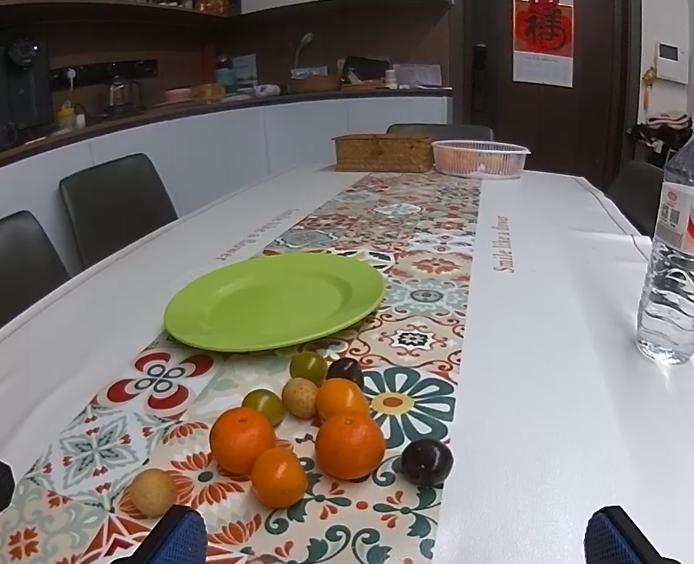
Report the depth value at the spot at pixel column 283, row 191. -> 3.4 ft
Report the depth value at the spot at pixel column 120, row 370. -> 1.2 ft
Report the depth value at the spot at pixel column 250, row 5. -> 6.6 ft
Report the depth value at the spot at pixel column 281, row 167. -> 7.4 ft
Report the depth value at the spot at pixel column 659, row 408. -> 0.9 ft
